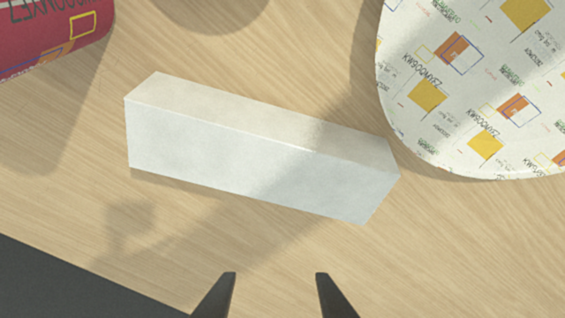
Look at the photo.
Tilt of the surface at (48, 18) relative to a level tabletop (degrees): 90
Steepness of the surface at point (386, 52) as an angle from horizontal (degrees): 24
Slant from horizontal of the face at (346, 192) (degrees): 0
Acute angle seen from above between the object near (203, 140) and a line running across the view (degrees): 16
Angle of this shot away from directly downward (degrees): 38
